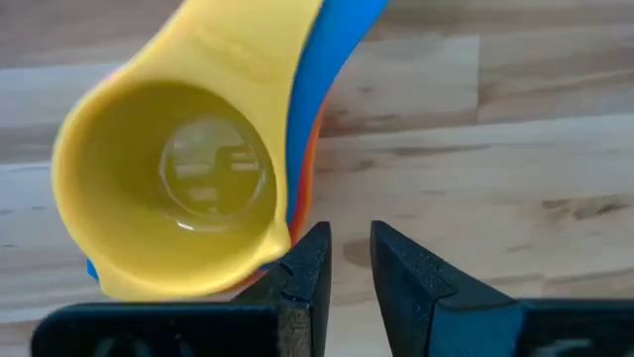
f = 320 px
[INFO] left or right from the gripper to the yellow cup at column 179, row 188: left
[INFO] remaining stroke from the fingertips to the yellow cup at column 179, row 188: 0.040 metres
